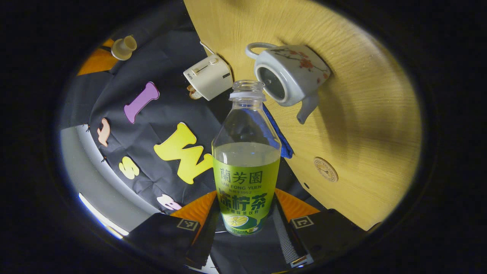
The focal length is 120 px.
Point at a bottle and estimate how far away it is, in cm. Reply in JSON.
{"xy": [245, 144], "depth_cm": 8.8}
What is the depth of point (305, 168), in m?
0.455
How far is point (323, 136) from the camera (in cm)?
20.9
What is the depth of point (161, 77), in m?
0.477
